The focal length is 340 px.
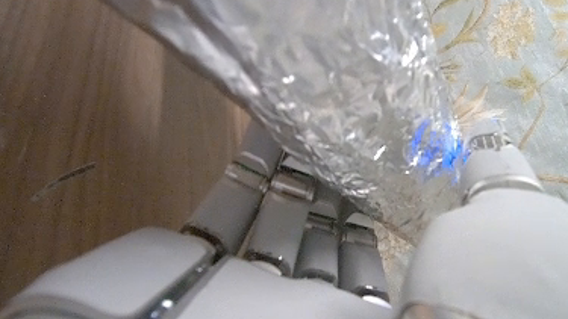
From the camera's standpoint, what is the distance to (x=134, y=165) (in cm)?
22.5

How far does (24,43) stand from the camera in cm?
20.4

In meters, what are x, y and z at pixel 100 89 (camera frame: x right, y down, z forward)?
(-0.105, -0.036, 0.230)

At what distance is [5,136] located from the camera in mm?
174

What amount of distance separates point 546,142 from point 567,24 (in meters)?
0.173

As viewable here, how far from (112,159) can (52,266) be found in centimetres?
6.7

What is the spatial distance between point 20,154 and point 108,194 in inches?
1.54

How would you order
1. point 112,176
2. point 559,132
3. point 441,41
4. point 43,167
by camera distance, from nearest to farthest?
point 43,167, point 112,176, point 559,132, point 441,41

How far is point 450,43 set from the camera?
568mm

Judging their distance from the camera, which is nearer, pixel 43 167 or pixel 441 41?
pixel 43 167

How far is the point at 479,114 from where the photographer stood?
19.67 inches

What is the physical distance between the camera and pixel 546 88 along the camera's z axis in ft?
1.483

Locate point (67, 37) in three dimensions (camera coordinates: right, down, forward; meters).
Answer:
(-0.119, -0.062, 0.227)

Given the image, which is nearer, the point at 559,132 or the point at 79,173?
the point at 79,173

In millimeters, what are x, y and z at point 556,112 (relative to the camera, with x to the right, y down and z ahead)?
(391, -65, 435)

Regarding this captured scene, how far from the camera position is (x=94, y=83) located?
22.9 cm

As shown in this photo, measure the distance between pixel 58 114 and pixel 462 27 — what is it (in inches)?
23.05

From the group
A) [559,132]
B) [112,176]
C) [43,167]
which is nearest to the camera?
[43,167]

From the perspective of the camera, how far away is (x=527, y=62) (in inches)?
18.82

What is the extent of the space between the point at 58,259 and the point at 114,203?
1.62 inches

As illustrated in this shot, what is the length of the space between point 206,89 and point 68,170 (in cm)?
15.8

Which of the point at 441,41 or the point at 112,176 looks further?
the point at 441,41

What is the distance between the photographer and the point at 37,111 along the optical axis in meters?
0.192
